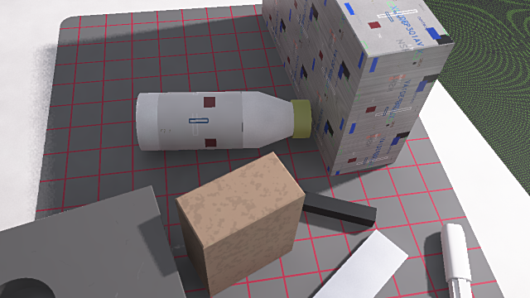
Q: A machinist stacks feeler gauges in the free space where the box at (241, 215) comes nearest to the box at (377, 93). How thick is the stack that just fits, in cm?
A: 5.9 cm
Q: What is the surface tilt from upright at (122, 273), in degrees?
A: 90 deg
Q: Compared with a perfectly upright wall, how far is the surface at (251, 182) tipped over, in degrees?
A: 90 deg
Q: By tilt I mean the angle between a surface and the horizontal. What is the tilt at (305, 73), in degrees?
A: 90 deg
